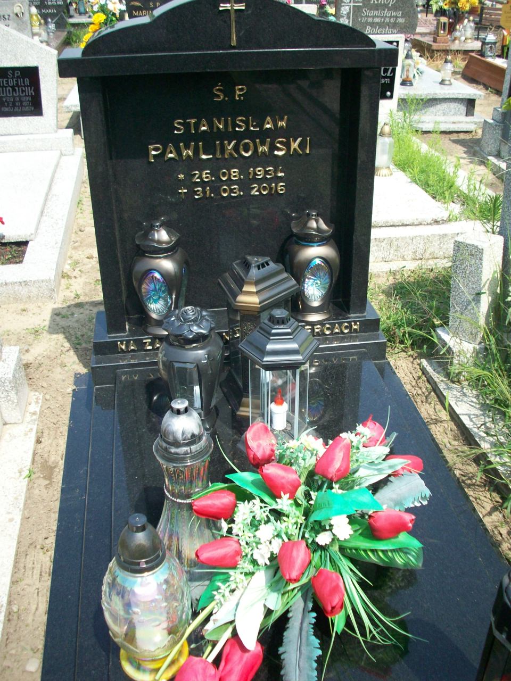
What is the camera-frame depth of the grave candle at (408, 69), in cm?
630.0
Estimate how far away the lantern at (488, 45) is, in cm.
805.0
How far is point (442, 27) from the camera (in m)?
9.438
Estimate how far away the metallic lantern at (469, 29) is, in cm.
928.4
